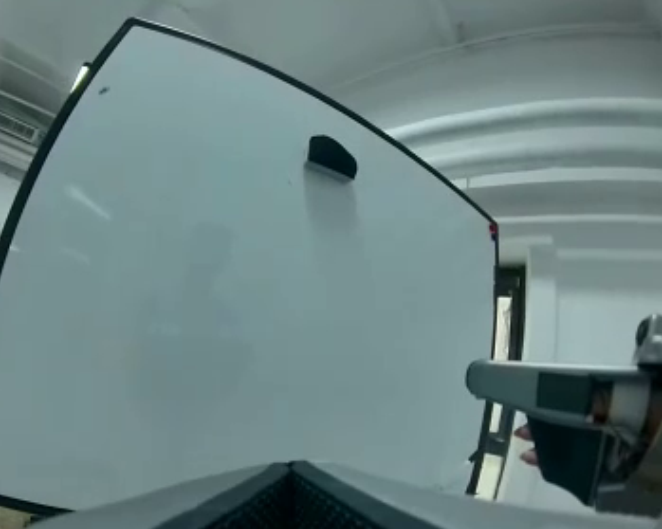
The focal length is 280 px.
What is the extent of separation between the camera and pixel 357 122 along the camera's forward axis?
2.306 ft

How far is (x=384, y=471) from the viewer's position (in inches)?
21.39

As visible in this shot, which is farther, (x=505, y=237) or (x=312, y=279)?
(x=505, y=237)

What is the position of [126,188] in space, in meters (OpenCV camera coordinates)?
(-0.311, -0.130, 0.376)

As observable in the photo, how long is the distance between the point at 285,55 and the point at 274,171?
6.910 feet

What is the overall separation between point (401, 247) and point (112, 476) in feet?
2.375

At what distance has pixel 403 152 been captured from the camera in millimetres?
777

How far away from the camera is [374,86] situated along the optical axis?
1960 mm

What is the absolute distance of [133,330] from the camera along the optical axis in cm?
34.2

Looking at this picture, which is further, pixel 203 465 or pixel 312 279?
pixel 312 279

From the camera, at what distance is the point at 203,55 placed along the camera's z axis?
19.89 inches

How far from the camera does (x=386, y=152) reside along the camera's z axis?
28.95 inches

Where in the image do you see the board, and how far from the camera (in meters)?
(215, 317), 0.416 meters

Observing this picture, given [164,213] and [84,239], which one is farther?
[164,213]

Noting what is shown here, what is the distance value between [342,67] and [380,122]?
64.7 centimetres

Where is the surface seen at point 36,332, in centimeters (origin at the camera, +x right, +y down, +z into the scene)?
(-40.0, 8.0, 26.1)

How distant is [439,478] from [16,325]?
983 mm

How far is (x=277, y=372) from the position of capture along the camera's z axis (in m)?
0.456
